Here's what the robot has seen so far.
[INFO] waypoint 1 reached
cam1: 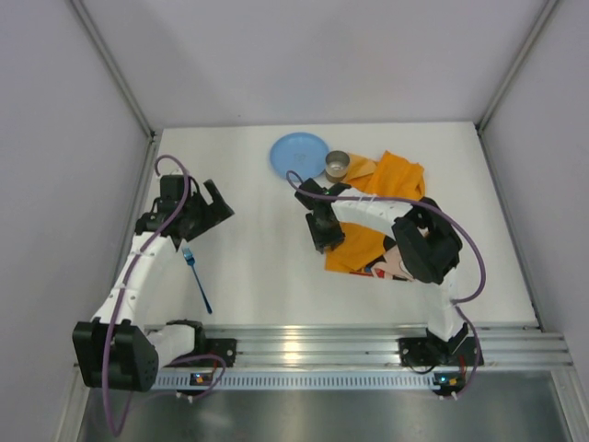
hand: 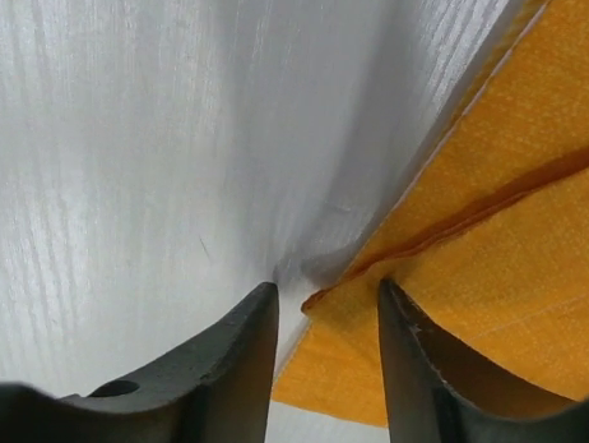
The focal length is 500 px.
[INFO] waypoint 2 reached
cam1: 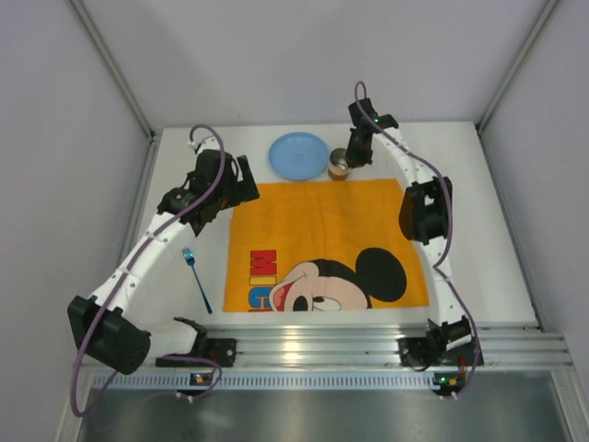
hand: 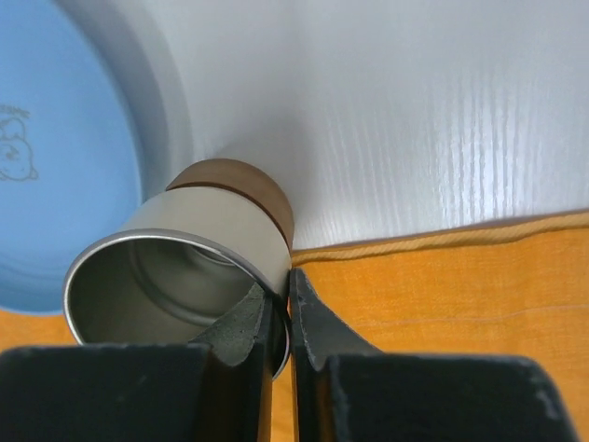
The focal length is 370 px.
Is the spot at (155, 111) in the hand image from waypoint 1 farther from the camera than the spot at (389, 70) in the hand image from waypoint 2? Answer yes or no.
No.
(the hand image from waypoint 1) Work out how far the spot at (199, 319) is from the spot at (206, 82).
0.080 meters.
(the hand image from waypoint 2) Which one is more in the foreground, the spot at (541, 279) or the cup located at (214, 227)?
The cup located at (214, 227).
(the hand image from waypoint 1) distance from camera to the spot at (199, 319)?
0.161 meters.
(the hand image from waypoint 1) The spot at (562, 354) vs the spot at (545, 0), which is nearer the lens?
The spot at (545, 0).
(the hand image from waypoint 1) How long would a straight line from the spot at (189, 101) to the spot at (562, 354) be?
0.140 meters.
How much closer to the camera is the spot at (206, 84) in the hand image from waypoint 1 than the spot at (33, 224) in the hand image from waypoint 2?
0.116 meters.
